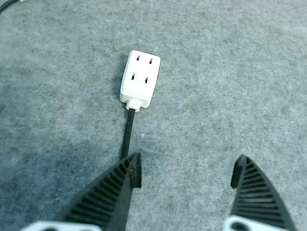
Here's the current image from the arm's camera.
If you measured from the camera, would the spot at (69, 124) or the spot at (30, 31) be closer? The spot at (69, 124)
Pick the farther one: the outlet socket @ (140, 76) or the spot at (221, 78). The spot at (221, 78)
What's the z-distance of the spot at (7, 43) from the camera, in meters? 0.202 meters
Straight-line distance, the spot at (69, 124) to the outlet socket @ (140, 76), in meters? 0.072 meters
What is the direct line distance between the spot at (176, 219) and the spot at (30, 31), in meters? 0.221 meters
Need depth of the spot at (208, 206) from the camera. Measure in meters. 0.169 meters
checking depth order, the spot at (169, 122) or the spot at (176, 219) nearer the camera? The spot at (176, 219)
